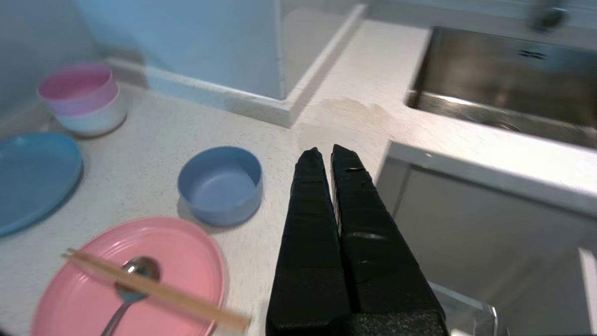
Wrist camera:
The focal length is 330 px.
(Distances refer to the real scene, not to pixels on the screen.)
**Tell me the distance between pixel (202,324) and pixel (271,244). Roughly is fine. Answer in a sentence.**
In the real scene, pixel (202,324) and pixel (271,244) are separated by 12 centimeters, point to point.

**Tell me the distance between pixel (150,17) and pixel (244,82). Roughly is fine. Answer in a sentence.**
In the real scene, pixel (150,17) and pixel (244,82) are separated by 17 centimeters, point to point.

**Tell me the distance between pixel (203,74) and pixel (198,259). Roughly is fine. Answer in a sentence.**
In the real scene, pixel (203,74) and pixel (198,259) are separated by 33 centimeters, point to point.

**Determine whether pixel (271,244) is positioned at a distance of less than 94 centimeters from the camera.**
Yes

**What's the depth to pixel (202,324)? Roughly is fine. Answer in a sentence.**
From the lens, pixel (202,324) is about 35 centimeters away.

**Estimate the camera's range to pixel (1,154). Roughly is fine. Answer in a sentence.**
Measured from the camera, pixel (1,154) is 51 centimeters away.

